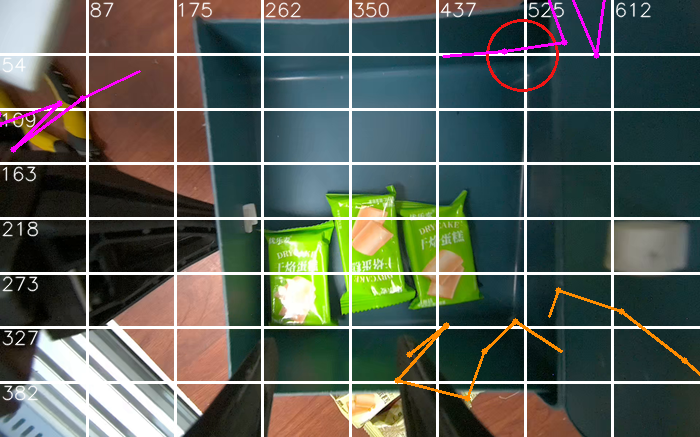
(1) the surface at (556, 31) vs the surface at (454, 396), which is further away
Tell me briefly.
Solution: The surface at (556, 31), I'd say.
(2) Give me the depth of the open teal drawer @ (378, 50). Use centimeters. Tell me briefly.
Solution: Estimated at 15.0 centimetres.
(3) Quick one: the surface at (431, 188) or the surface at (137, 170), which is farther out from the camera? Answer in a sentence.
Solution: My answer is the surface at (137, 170).
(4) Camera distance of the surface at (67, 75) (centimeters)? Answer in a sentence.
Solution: I'd estimate 21.7 centimetres.
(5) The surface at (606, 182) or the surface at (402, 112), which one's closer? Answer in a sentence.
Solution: The surface at (606, 182) sits closer.
